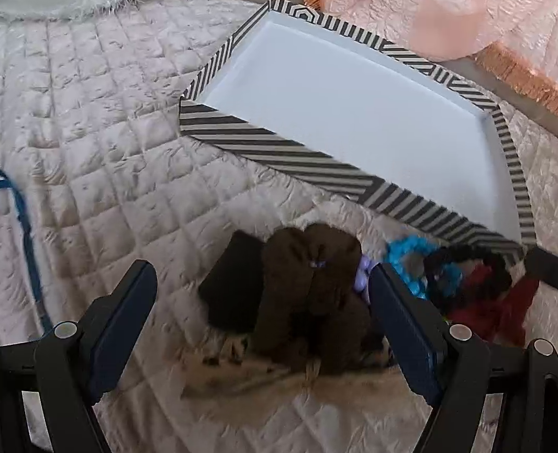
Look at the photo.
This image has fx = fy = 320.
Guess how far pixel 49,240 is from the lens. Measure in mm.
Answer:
158 mm
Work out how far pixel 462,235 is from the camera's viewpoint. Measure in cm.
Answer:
23.0 cm
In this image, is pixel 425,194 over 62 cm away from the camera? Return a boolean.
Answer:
False
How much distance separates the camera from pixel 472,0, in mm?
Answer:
313 mm
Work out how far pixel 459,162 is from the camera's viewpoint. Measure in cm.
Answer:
30.0 cm
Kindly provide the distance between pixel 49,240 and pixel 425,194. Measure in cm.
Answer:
28.9 cm
